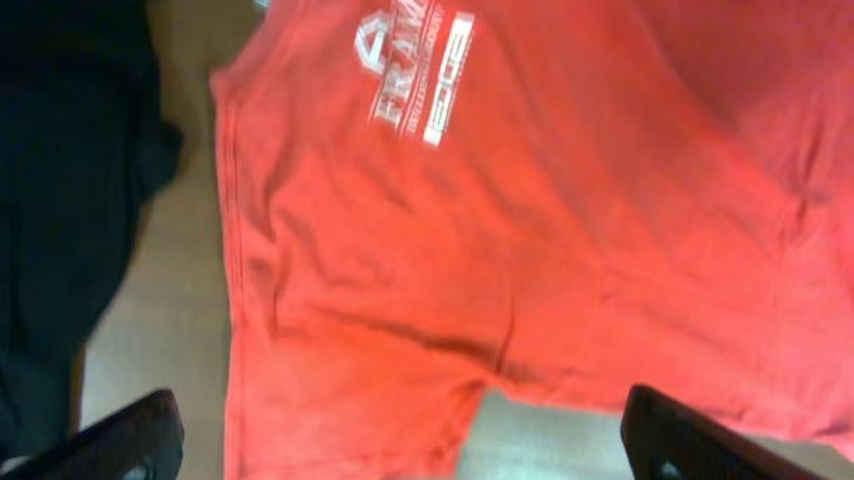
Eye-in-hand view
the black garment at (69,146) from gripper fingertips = 0.326 m.
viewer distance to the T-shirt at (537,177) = 0.380 m.
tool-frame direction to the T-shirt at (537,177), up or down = Down.
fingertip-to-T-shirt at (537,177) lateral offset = 0.109 m to the right.
